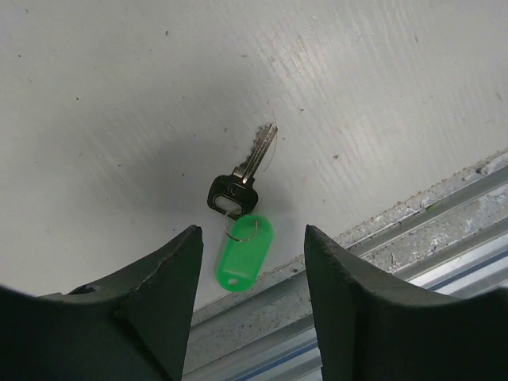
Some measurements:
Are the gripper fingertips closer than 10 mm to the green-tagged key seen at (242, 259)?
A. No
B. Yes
A
